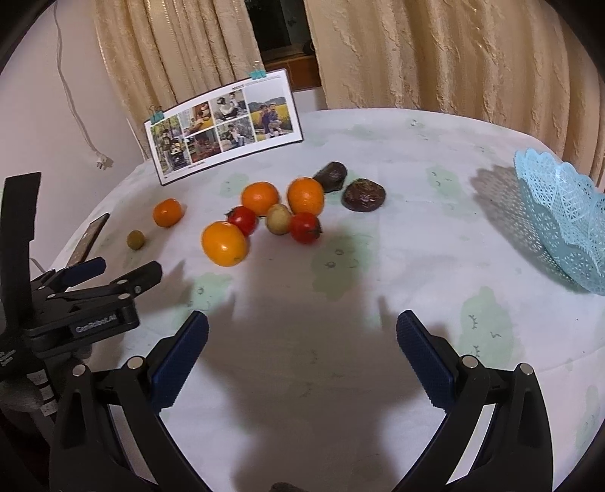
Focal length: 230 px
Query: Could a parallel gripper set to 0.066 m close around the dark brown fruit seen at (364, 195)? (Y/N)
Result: Y
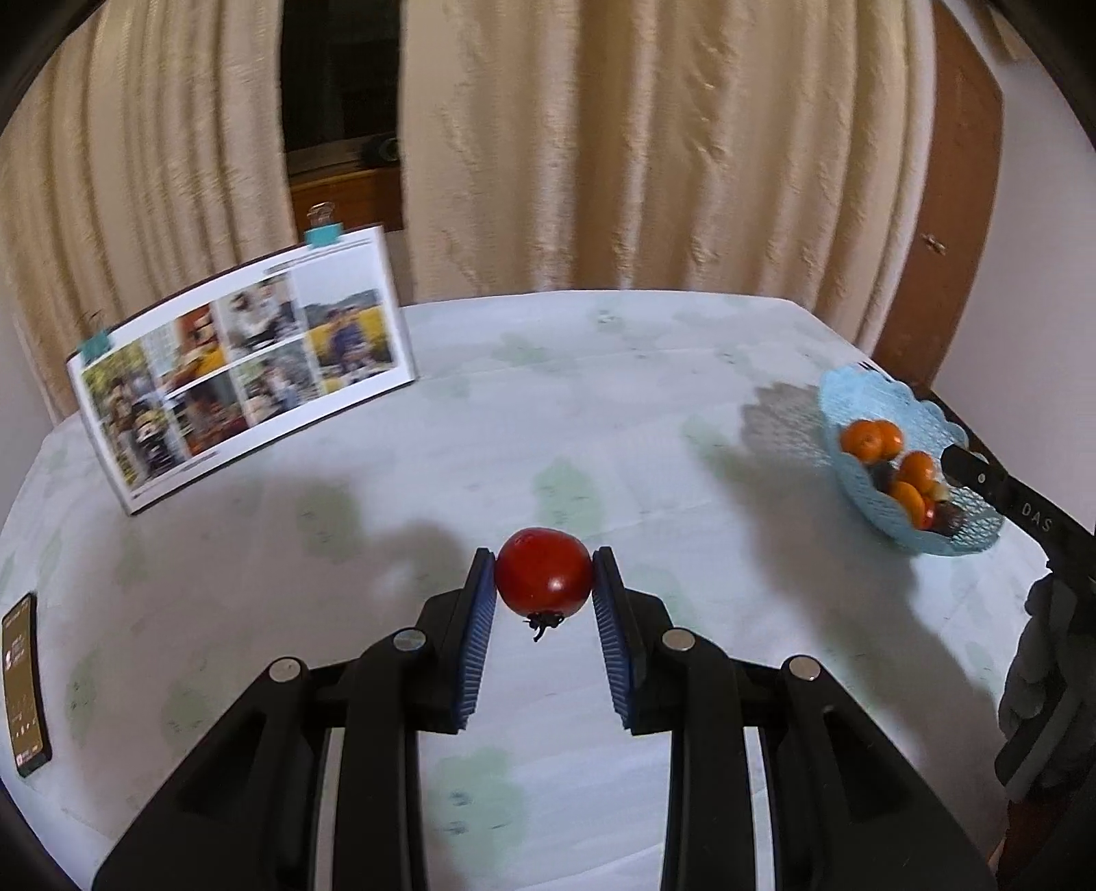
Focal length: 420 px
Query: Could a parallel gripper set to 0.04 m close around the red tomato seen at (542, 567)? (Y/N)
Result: Y
